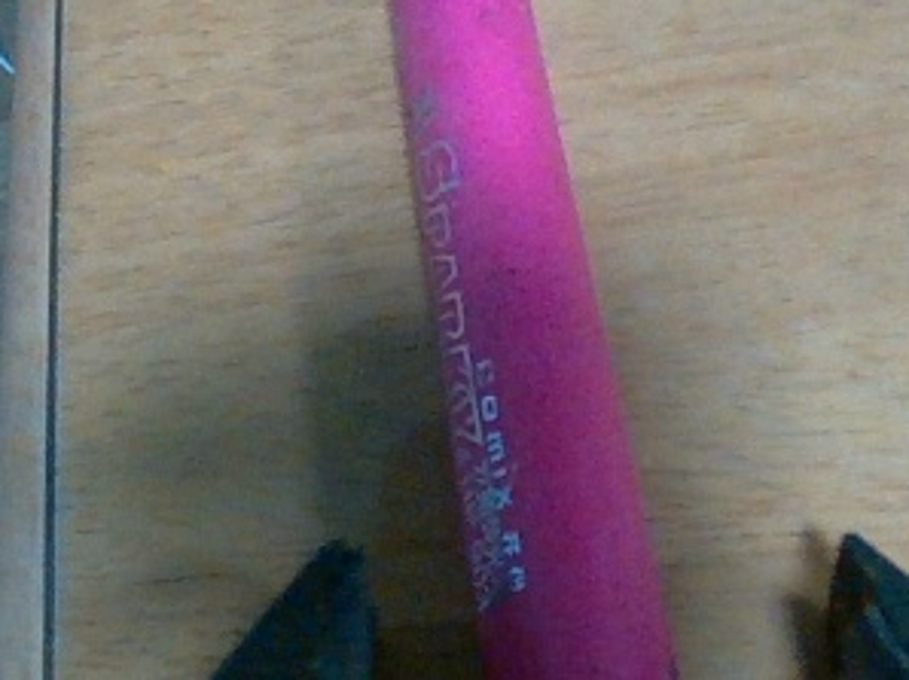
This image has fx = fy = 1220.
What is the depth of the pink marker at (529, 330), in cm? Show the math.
Real size ≈ 1.5 cm
Opposite edges: (437, 346), (602, 318)
Size in the image = √((602 − 437)² + (346 − 318)²) = 167 px
Depth = focal length × real size / size in the image = 1220 × 1.5 / 167 = 11.0 cm
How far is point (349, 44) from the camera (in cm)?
14.6
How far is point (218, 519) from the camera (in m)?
0.117
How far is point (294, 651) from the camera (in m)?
0.083
